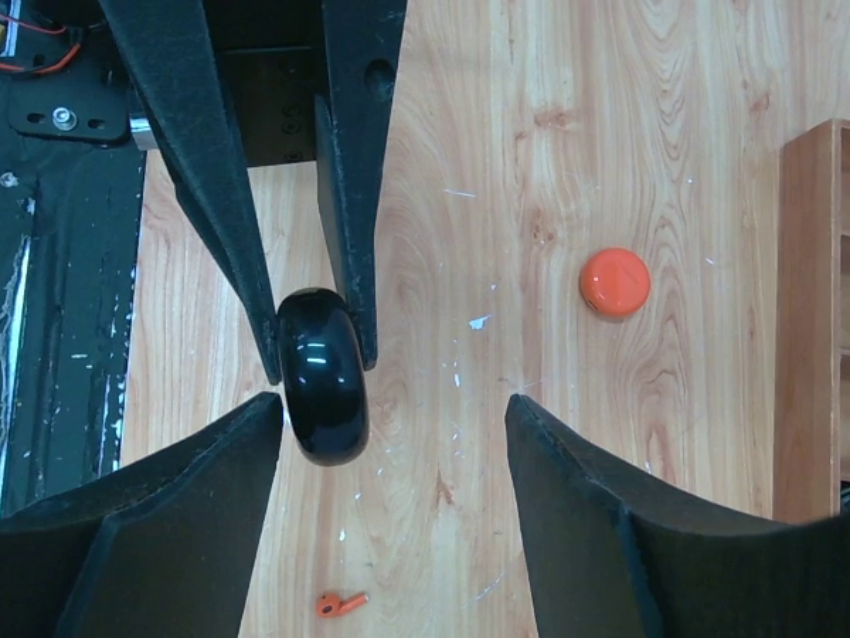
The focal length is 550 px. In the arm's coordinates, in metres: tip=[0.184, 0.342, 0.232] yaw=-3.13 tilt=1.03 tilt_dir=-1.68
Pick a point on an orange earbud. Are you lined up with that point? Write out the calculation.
Orange earbud: at (330, 606)
Where the gripper would land if it went straight down: (345, 414)
Offset right in the picture ≈ -0.007 m
Offset up in the picture ≈ -0.118 m
Picture right, in the arm's axes = (cos(yaw), sin(yaw)) = (cos(-3.13), sin(-3.13)) = (-1.000, -0.012)
Picture up, in the arm's axes = (-sin(yaw), cos(yaw)) = (0.012, -1.000)
Move = offset right × picture right + offset up × picture up = -0.007 × (-1.000, -0.012) + (-0.118) × (0.012, -1.000) = (0.006, 0.118) m
New position = tip + move = (0.184, 0.342) + (0.006, 0.118) = (0.190, 0.460) m
Length of the move = √(0.006² + 0.118²) = 0.118 m
Lined up (within 0.02 m)? 0.118 ≥ 0.02, so no
